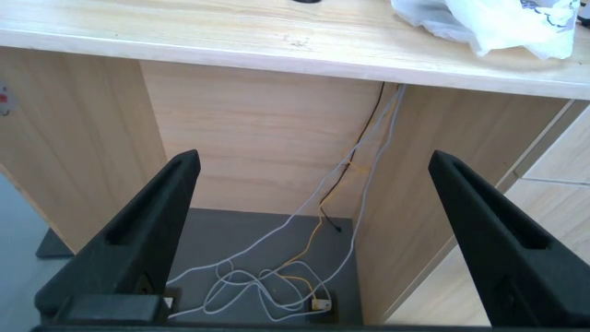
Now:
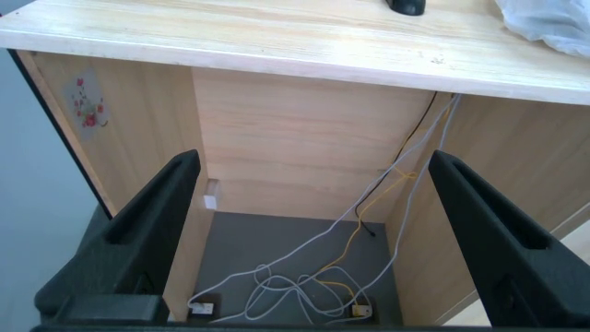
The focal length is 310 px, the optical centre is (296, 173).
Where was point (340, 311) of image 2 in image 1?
[299, 305]
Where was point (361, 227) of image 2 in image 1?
[325, 222]
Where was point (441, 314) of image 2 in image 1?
[389, 306]
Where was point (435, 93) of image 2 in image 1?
[383, 84]
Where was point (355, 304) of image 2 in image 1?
[314, 298]
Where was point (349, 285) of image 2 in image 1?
[310, 279]
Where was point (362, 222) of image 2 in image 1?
[327, 217]
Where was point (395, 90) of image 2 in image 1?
[343, 84]
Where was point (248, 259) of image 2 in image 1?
[211, 254]
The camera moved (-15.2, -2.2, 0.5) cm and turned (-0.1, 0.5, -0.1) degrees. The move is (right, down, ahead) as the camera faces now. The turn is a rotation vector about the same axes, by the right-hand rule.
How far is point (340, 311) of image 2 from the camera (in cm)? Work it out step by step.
Same point in image 1: (299, 305)
Lens distortion: small
With the camera's turn undone = (299, 305) rotated by (0.1, -0.5, 0.1) degrees = (296, 304)
Disparity in x = 296 - 340 = -44 px
Pixels from centre = 296 - 296 = 0 px
Depth = (focal length * move right - pixels from centre * move ahead) / disparity = (310 * (-15.2) - 0 * 0.5) / (-44) = (-4712 - 0) / (-44) = -4712 / (-44) = 107.1 cm
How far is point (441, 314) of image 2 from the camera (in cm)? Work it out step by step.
Same point in image 1: (389, 306)
Lens distortion: small
With the camera's turn undone = (389, 306) rotated by (0.1, -0.5, 0.1) degrees = (386, 305)
Disparity in x = 386 - 441 = -55 px
Pixels from centre = 386 - 296 = 90 px
Depth = (focal length * move right - pixels from centre * move ahead) / disparity = (310 * (-15.2) - 90 * 0.5) / (-55) = (-4712 - 45) / (-55) = -4757 / (-55) = 86.5 cm
